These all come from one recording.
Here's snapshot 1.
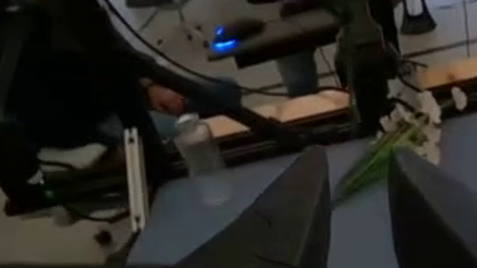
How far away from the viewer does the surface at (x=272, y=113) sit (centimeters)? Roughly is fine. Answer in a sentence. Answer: In this image, the depth of the surface at (x=272, y=113) is roughly 89 cm.
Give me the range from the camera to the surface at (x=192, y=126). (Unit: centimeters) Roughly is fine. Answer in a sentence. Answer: Measured from the camera, the surface at (x=192, y=126) is 66 cm away.
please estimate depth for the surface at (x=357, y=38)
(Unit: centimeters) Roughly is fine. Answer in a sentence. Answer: The surface at (x=357, y=38) sits 68 cm from the camera.
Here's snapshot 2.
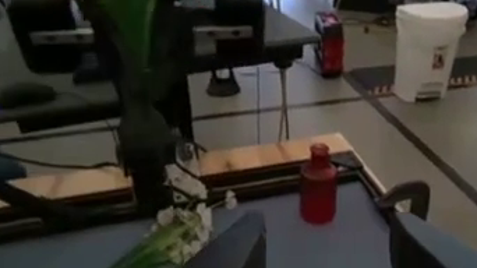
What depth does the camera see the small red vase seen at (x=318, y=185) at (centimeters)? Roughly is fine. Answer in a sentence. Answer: The depth of the small red vase seen at (x=318, y=185) is 69 cm.
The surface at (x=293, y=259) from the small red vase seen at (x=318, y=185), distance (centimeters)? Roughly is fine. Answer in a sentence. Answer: In the real scene, the surface at (x=293, y=259) and the small red vase seen at (x=318, y=185) are separated by 12 cm, point to point.
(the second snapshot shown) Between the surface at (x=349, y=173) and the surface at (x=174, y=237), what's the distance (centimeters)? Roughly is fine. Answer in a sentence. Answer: The real-world distance between the surface at (x=349, y=173) and the surface at (x=174, y=237) is approximately 34 cm.
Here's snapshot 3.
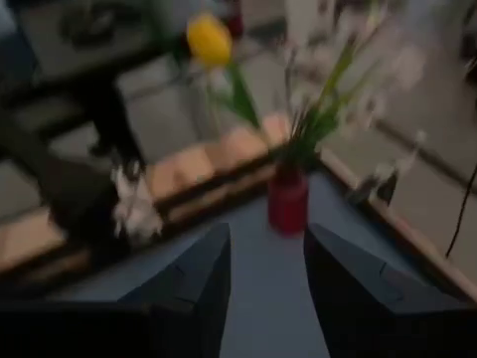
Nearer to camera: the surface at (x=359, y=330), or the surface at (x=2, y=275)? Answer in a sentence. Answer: Of the surface at (x=359, y=330) and the surface at (x=2, y=275), the one in front from the camera's view is the surface at (x=359, y=330).
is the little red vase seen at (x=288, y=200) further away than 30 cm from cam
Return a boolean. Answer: True
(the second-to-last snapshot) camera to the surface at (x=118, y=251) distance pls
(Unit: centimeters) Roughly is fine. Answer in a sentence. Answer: Along the camera's viewing axis, the surface at (x=118, y=251) is 70 cm out.
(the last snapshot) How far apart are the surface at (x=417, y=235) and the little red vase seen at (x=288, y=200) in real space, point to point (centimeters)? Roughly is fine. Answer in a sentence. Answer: The distance separating the surface at (x=417, y=235) and the little red vase seen at (x=288, y=200) is roughly 19 cm.
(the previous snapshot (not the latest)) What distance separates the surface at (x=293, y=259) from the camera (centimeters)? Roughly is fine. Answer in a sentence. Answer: From the lens, the surface at (x=293, y=259) is about 65 cm away.
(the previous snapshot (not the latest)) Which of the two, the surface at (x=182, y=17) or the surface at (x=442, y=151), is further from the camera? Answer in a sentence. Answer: Of the surface at (x=182, y=17) and the surface at (x=442, y=151), the more distant from the viewpoint is the surface at (x=442, y=151).
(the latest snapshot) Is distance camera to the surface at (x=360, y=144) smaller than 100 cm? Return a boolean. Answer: False
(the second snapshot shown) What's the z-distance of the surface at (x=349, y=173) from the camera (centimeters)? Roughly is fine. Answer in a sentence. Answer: The estimated depth of the surface at (x=349, y=173) from the camera is 82 cm.
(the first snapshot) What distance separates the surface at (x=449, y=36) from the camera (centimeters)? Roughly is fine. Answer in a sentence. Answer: Relative to the camera, the surface at (x=449, y=36) sits at a depth of 277 cm.
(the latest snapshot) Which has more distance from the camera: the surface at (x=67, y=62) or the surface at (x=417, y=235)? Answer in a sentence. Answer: As for the surface at (x=417, y=235) and the surface at (x=67, y=62), the farther away is the surface at (x=67, y=62).
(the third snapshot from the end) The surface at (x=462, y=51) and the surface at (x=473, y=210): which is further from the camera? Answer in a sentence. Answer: Comparing the surface at (x=473, y=210) and the surface at (x=462, y=51), the more distant object is the surface at (x=462, y=51).
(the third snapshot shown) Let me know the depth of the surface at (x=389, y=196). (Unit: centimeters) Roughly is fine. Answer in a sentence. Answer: In camera coordinates, the surface at (x=389, y=196) has a depth of 52 cm.
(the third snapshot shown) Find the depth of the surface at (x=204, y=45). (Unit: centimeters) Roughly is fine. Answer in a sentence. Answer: Seen from the camera, the surface at (x=204, y=45) lies at a depth of 28 cm.
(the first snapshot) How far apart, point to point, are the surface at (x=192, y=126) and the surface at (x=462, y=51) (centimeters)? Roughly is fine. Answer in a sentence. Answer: Going straight from the surface at (x=192, y=126) to the surface at (x=462, y=51) covers 236 cm.
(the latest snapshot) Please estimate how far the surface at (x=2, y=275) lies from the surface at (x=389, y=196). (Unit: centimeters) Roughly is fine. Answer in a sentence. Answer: The surface at (x=2, y=275) and the surface at (x=389, y=196) are 61 cm apart.
